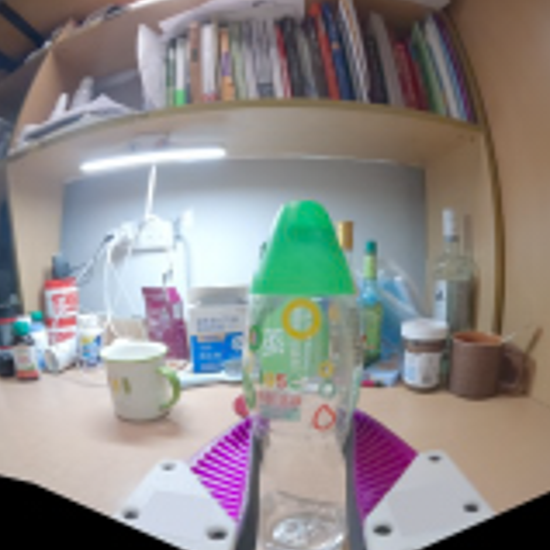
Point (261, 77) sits 463 millimetres from the camera.
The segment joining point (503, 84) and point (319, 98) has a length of 350 millimetres.
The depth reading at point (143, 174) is 787 millimetres.
